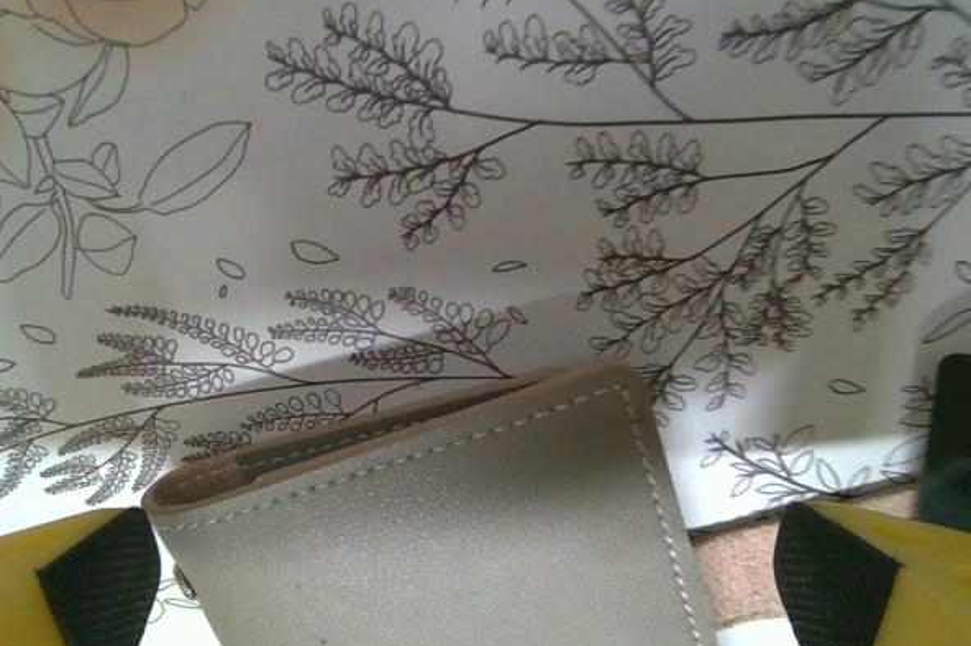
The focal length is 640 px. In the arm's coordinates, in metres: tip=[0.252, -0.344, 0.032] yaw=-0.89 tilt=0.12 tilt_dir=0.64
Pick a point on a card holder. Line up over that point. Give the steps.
Card holder: pixel (446, 546)
Going straight down, the gripper lands at: (463, 522)
Gap right in the image ≈ -0.003 m
Gap up in the image ≈ -0.004 m
Image right, in the arm's axes = (cos(yaw), sin(yaw)) = (cos(-0.89), sin(-0.89)) = (0.629, -0.777)
Image up, in the arm's axes = (-sin(yaw), cos(yaw)) = (0.777, 0.629)
Move = gap right × image right + gap up × image up = -0.003 × (0.629, -0.777) + (-0.004) × (0.777, 0.629) = (-0.005, 0.000) m
New position = tip + move = (0.252, -0.344) + (-0.005, 0.000) = (0.247, -0.344) m
Distance to move = √((-0.005)² + 0.000²) = 0.005 m
Lined up before moving (within 0.02 m)? 0.005 < 0.02, so yes
